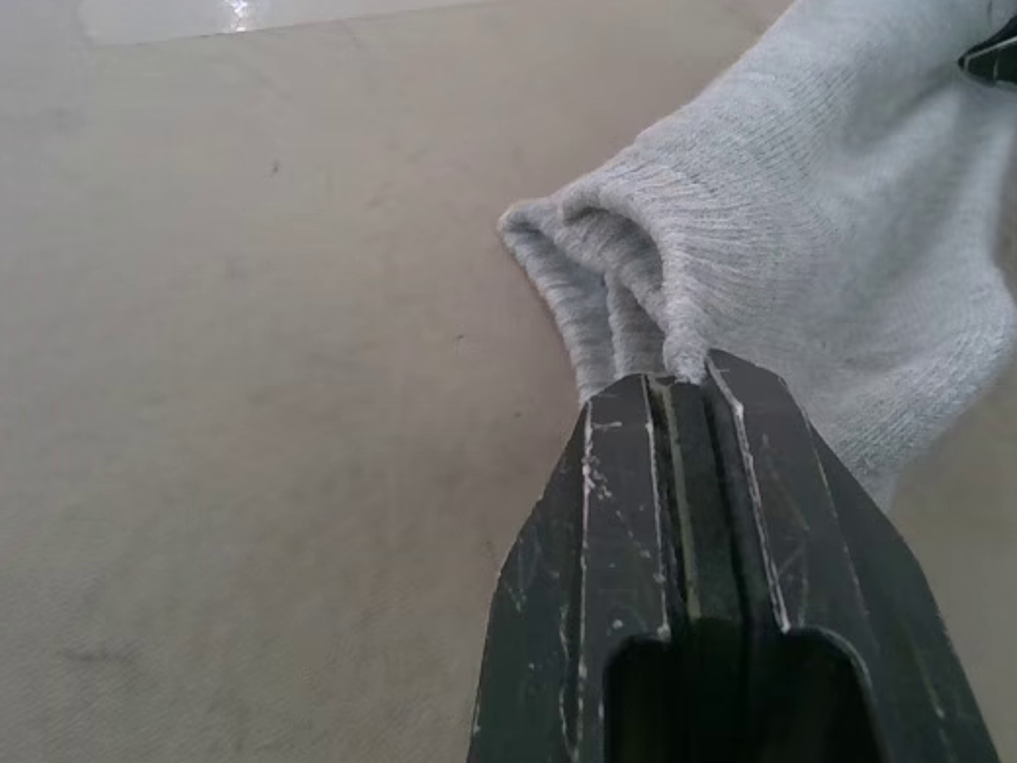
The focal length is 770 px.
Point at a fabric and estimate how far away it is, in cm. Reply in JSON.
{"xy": [798, 225], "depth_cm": 13.5}
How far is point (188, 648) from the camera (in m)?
0.10
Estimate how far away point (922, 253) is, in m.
0.16
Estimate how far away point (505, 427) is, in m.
0.13
